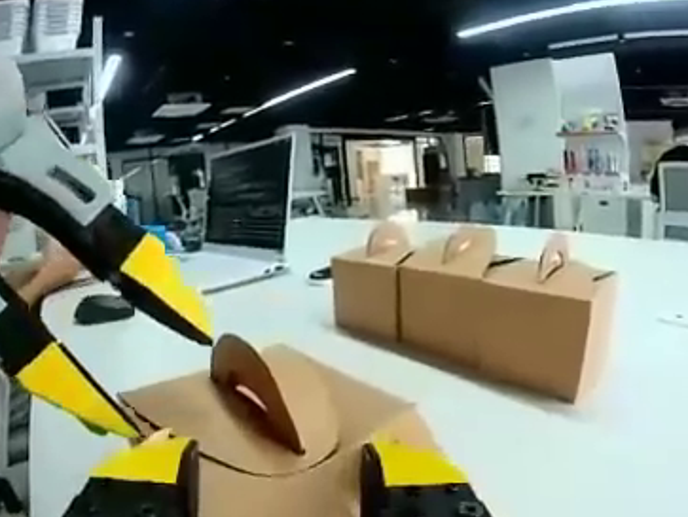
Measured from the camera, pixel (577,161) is 11 feet away.
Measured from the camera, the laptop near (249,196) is 3 feet away.
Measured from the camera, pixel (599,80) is 10 feet away.
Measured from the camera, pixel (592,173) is 10 feet away.
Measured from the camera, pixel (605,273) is 1 foot away.
